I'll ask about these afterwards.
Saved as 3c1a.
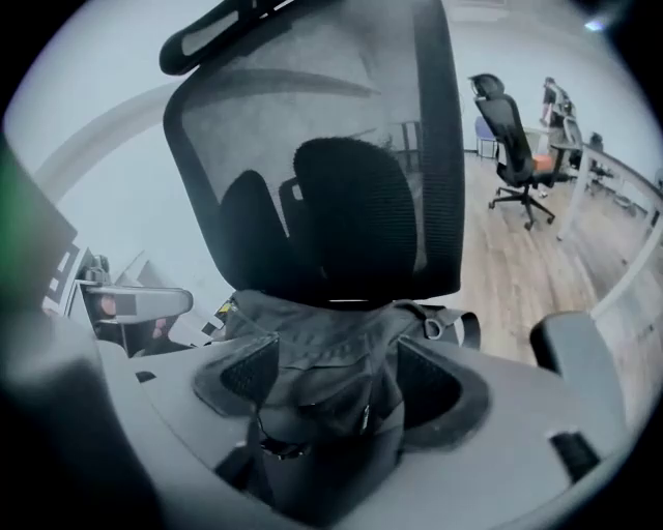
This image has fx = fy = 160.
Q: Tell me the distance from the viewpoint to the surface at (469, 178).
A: Along the camera's viewing axis, the surface at (469, 178) is 140 centimeters out.
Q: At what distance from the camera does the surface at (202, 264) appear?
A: The distance from the camera to the surface at (202, 264) is 86 centimeters.
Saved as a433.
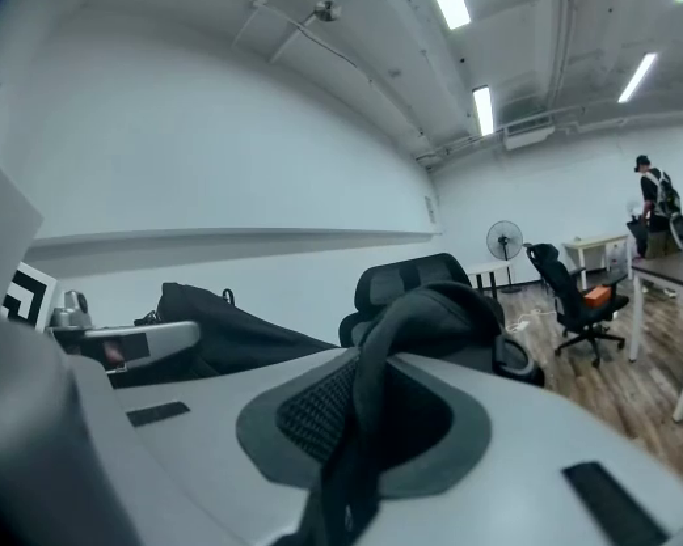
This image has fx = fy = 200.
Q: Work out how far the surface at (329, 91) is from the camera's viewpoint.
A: The distance between the camera and the surface at (329, 91) comes out to 165 centimeters.
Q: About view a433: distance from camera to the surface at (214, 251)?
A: Measured from the camera, the surface at (214, 251) is 102 centimeters away.
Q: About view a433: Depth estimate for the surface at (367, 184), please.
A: The camera is separated from the surface at (367, 184) by 193 centimeters.
